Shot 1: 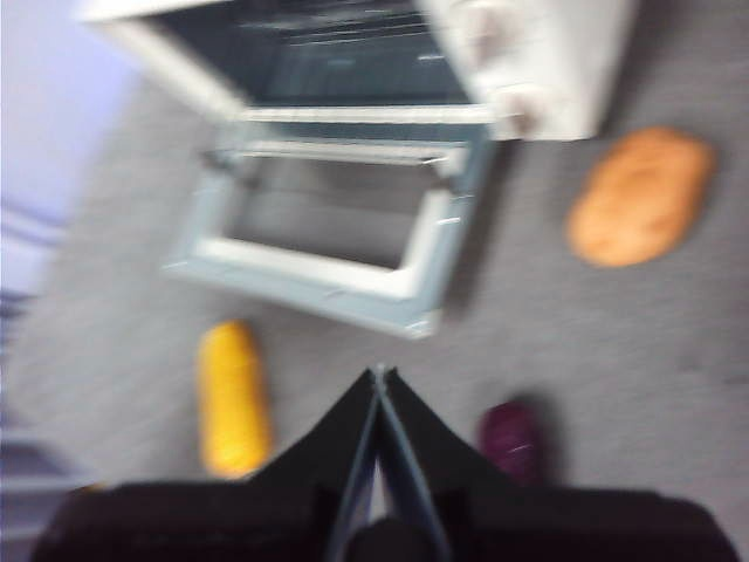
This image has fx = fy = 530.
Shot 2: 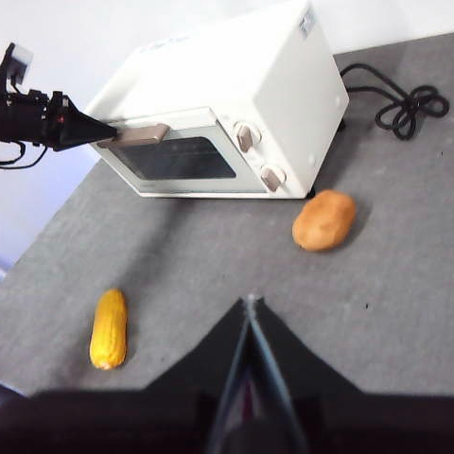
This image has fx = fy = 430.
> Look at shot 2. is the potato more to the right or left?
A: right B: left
A
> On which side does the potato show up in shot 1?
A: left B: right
B
